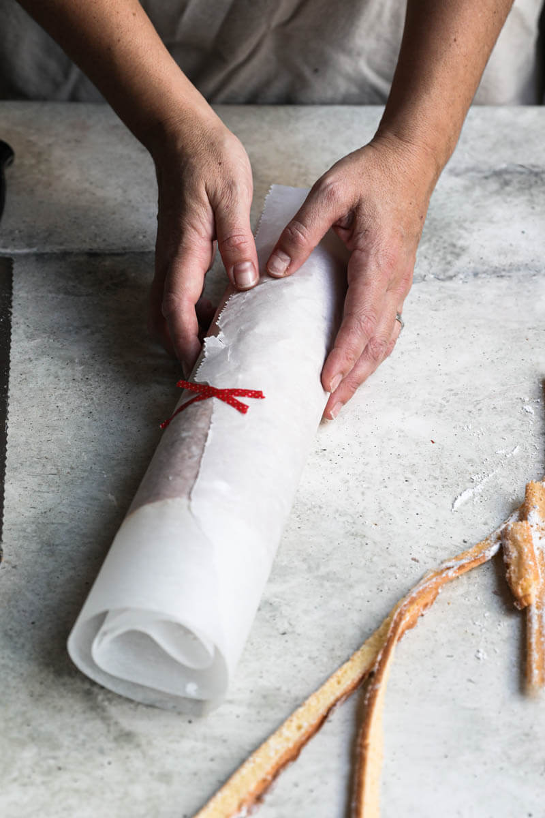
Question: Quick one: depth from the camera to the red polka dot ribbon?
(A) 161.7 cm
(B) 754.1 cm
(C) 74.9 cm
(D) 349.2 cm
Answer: (C)

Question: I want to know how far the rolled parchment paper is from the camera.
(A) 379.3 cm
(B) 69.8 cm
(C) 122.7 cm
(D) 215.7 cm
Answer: (B)

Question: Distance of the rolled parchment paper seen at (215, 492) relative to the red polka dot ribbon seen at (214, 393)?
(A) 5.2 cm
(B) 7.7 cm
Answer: (B)

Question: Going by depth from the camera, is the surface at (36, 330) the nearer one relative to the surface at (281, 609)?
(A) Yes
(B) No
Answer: (B)

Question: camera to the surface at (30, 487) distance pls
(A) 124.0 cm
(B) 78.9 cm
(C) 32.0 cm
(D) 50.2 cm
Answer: (B)

